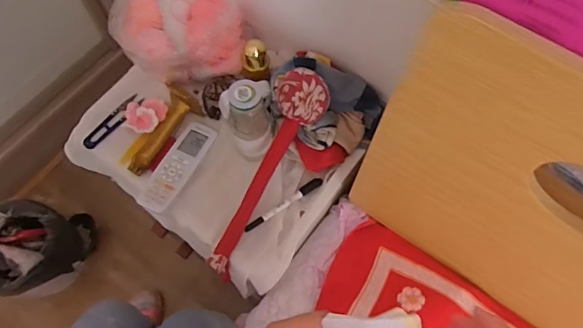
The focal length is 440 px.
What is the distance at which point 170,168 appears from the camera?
27.38 inches

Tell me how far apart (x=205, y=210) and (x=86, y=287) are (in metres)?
0.63

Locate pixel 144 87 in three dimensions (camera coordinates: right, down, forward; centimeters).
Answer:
(-25.5, -13.4, 77.1)

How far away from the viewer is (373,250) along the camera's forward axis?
653 millimetres

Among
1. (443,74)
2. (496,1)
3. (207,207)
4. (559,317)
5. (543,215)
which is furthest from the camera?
(207,207)

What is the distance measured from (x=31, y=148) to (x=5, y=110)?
108 millimetres

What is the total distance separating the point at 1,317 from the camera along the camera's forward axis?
1.11m

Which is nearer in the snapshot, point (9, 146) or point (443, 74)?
point (443, 74)

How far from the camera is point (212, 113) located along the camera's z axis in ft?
2.45

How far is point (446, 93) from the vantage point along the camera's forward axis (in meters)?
0.40

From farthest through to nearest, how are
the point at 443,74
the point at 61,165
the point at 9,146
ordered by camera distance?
1. the point at 61,165
2. the point at 9,146
3. the point at 443,74

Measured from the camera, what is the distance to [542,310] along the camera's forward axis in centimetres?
56.0

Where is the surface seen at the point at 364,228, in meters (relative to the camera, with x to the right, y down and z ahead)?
(0.113, 0.099, 0.679)

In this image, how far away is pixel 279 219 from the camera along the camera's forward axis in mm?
677

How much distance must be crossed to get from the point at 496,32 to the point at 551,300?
0.38m

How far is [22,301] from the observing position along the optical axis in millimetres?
1110

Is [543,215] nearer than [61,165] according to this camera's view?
Yes

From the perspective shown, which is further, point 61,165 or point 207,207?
point 61,165

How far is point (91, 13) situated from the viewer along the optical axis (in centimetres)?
111.9

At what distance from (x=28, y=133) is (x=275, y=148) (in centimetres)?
75.8

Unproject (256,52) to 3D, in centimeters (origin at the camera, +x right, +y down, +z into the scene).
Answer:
(-5.6, -17.6, 69.2)

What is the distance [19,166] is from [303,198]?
0.82m

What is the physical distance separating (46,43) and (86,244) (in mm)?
523
